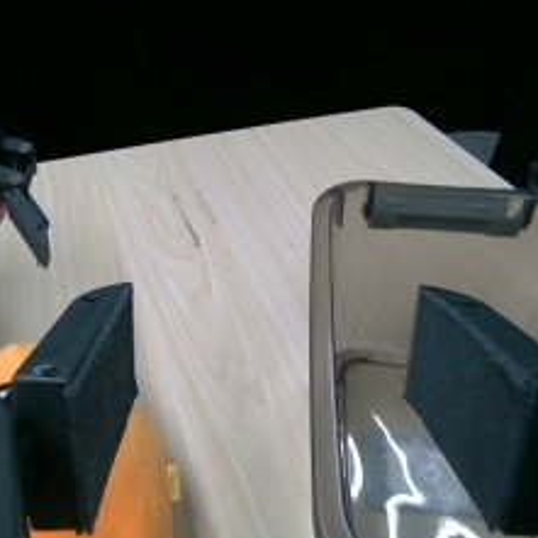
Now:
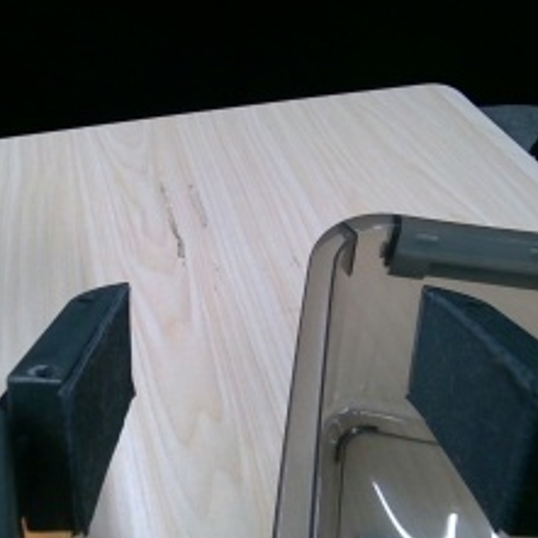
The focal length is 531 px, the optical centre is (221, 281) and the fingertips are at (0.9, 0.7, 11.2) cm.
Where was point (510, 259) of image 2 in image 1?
[454, 211]
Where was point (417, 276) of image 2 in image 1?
[389, 227]
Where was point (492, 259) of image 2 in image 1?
[442, 211]
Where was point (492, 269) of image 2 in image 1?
[442, 217]
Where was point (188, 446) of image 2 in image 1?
[221, 381]
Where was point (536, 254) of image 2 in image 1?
[473, 208]
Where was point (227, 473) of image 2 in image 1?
[254, 398]
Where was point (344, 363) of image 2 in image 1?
[342, 303]
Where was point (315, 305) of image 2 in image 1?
[320, 251]
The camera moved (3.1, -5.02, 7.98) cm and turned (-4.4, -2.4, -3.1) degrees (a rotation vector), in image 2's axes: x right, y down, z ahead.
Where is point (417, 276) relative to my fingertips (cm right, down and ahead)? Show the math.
In image 1: (389, 227)
Lens distortion: small
Without the rotation = (389, 227) rotated by (4.4, 2.4, 3.1) degrees = (420, 194)
Disparity in y = 194 - 276 = -82 px
Pixels from centre = 194 - 281 = -87 px
Depth = (focal length * move down - pixels from centre * move ahead) / disparity = (531 * (-5.02) - (-87) * 7.98) / (-82) = (-2665.62 - (-694.26)) / (-82) = -1971.36 / (-82) = 24.0 cm
Right of the camera = (x - centre x) * depth / focal length = (417 - 221) * 24.0 / 531 = 8.9 cm
Down from the camera = (y - centre y) * depth / focal length = (276 - 281) * 24.0 / 531 = -0.2 cm
Offset = (right, down, depth) - fingertips = (8.9, -0.2, 24.0) - (0.9, 0.7, 11.2) = (8.0, -0.9, 12.8) cm
Between the fingers? no
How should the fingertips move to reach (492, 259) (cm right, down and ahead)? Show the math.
In image 1: (442, 211)
Lens distortion: small
Without the rotation = (442, 211) rotated by (4.4, 2.4, 3.1) degrees = (476, 180)
Disparity in y = 180 - 259 = -79 px
Pixels from centre = 180 - 281 = -101 px
Depth = (focal length * move down - pixels from centre * move ahead) / disparity = (531 * (-5.02) - (-101) * 7.98) / (-79) = (-2665.62 - (-805.98)) / (-79) = -1859.64 / (-79) = 23.5 cm
Right of the camera = (x - centre x) * depth / focal length = (492 - 221) * 23.5 / 531 = 12.0 cm
Down from the camera = (y - centre y) * depth / focal length = (259 - 281) * 23.5 / 531 = -1.0 cm
Offset = (right, down, depth) - fingertips = (12.0, -1.0, 23.5) - (0.9, 0.7, 11.2) = (11.1, -1.7, 12.3) cm
Between the fingers? no
